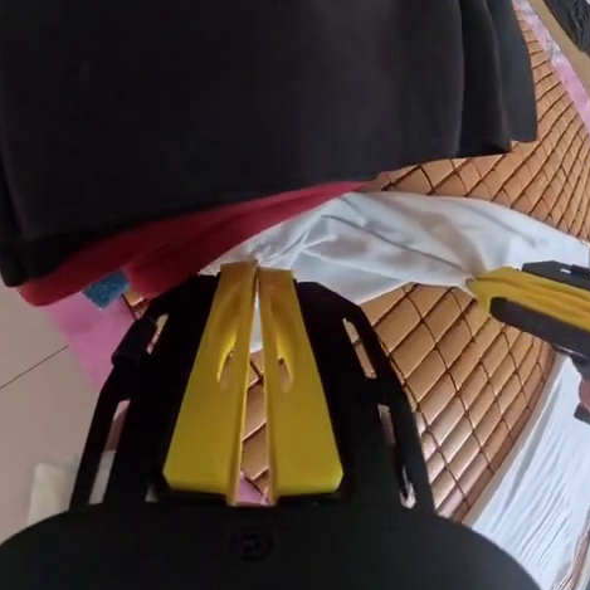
Operator: Checking: how far is pixel (327, 327) from my camera right now?
Robot: Approximately 94 mm
Operator: Which is closer to where the photo was taken from, pixel (493, 195) or pixel (196, 379)?
Robot: Pixel (196, 379)
Operator: Tell me the distance from the viewpoint to pixel (220, 30).
Robot: Approximately 43 mm
Operator: how far away is pixel (106, 349) from the camera in this shot
Robot: Approximately 168 mm
Operator: How far are pixel (493, 195) and pixel (217, 400) from each other?
Robot: Approximately 327 mm
